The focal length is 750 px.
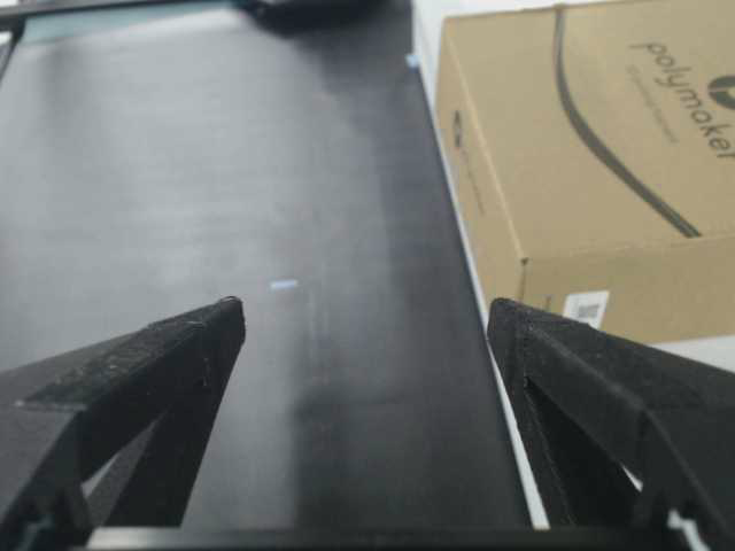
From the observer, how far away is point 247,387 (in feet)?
1.501

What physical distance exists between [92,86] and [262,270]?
303 mm

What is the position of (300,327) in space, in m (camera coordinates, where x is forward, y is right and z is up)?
(0.487, -0.041, -0.027)

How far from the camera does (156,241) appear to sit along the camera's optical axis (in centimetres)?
54.8

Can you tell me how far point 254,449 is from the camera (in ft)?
1.406

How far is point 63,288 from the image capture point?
0.522m

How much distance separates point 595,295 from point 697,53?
19.2 cm

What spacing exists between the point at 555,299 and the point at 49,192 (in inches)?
16.64

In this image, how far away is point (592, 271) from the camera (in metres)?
0.344

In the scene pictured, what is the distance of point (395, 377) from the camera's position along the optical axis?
457 mm

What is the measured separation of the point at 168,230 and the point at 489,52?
0.264 metres

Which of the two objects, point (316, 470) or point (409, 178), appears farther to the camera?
point (409, 178)

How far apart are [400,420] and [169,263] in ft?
0.687

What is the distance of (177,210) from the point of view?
0.569 metres

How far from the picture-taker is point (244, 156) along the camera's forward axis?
2.002 ft

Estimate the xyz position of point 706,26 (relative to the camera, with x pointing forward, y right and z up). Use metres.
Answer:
(0.467, 0.216, 0.163)

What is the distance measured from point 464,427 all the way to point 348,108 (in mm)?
329

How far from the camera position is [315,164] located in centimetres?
59.9

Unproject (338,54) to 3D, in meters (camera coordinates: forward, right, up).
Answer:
(0.709, -0.023, 0.220)

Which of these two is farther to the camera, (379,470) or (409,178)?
(409,178)
